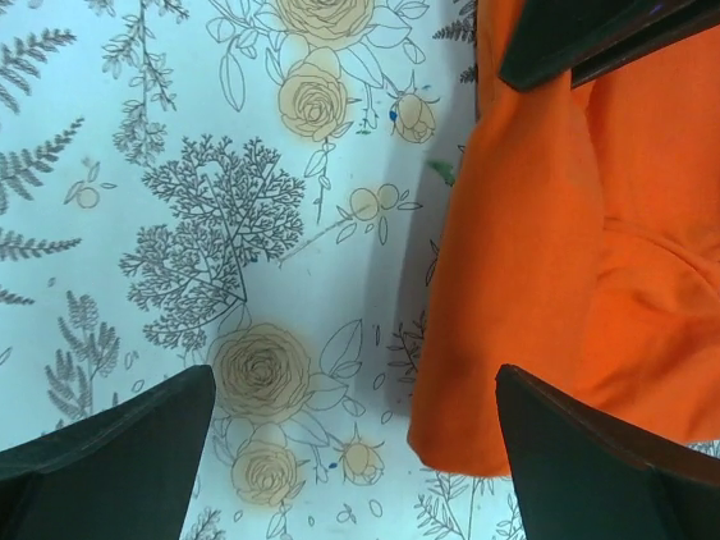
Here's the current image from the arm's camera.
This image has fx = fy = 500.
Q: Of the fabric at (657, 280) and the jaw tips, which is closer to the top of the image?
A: the fabric at (657, 280)
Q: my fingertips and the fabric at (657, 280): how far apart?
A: approx 0.14m
